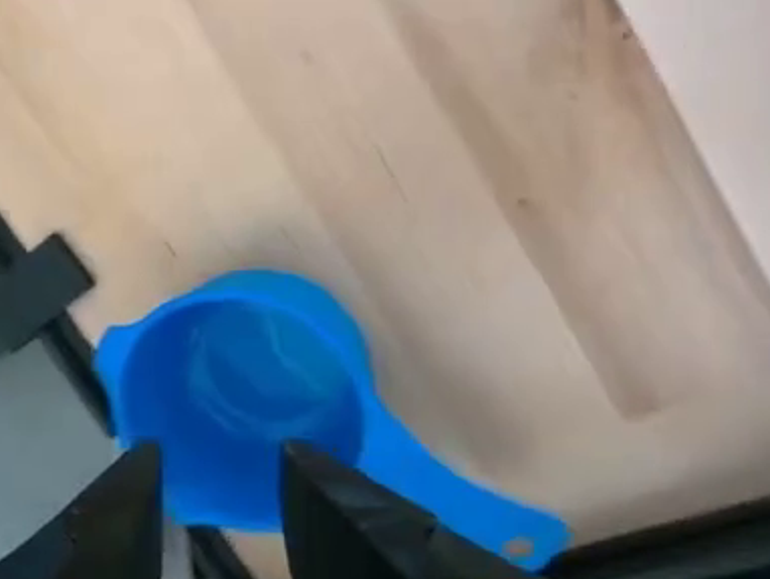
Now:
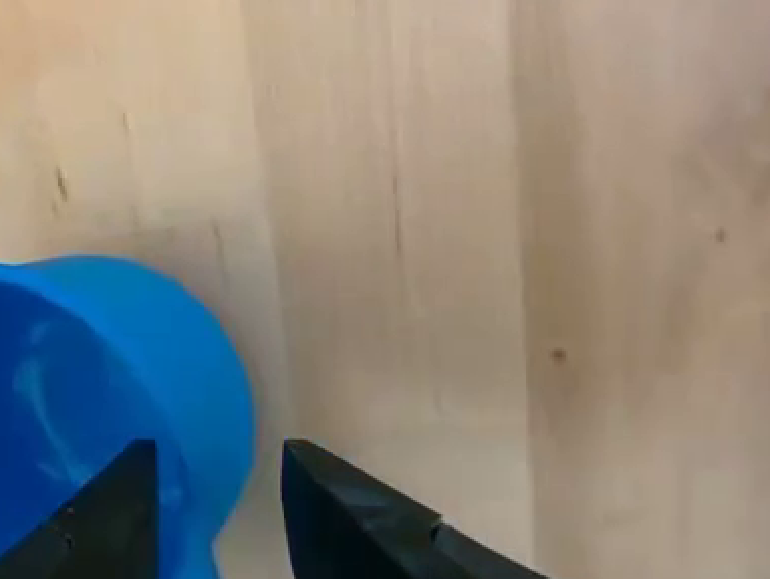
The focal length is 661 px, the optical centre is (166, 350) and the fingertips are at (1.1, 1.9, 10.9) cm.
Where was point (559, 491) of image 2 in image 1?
[562, 282]
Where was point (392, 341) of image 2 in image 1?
[420, 245]
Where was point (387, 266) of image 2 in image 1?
[397, 202]
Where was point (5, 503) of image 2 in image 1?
[223, 464]
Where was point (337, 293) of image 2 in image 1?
[374, 232]
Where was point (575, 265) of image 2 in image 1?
[503, 148]
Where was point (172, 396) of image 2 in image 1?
[316, 320]
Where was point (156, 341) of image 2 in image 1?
[291, 297]
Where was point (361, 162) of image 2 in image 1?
[352, 151]
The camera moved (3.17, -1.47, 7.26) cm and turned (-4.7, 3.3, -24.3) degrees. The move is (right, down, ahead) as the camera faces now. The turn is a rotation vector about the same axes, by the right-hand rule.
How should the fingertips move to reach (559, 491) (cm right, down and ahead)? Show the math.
Same point in image 1: (562, 282)
Lens distortion: small
Without the rotation = (562, 282) rotated by (4.7, -3.3, 24.3) degrees = (518, 388)
Parallax in y = 388 − 491 = -103 px
Pixels from centre = 388 − 350 = 38 px
Depth = (focal length × move down − pixels from centre × move ahead) ÷ parallax = (661 × (-1.47) − 38 × 7.26) ÷ (-103) = (-971.67 − 275.88) ÷ (-103) = -1247.55 ÷ (-103) = 12.1 cm
Right of the camera = (x − centre x) × depth ÷ focal length = (559 − 166) × 12.1 ÷ 661 = 7.2 cm
Down from the camera = (y − centre y) × depth ÷ focal length = (491 − 350) × 12.1 ÷ 661 = 2.6 cm
From the fingertips = (right, down, depth) − fingertips = (7.2, 2.6, 12.1) − (1.1, 1.9, 10.9) = (6.1, 0.7, 1.2) cm
Would closing now pinch that exact spot? no
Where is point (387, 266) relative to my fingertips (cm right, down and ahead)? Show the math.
Same point in image 1: (397, 202)
Lens distortion: small, but the parallax is too slight for a reliable depth
Depth ≈ 12.8 cm
Right of the camera = (x − centre x) × depth ÷ focal length = (387 − 166) × 12.8 ÷ 661 = 4.3 cm
Down from the camera = (y − centre y) × depth ÷ focal length = (266 − 350) × 12.8 ÷ 661 = -1.6 cm
From the fingertips = (right, down, depth) − fingertips = (4.3, -1.6, 12.8) − (1.1, 1.9, 10.9) = (3.2, -3.5, 1.9) cm
Would closing now pinch that exact spot? no
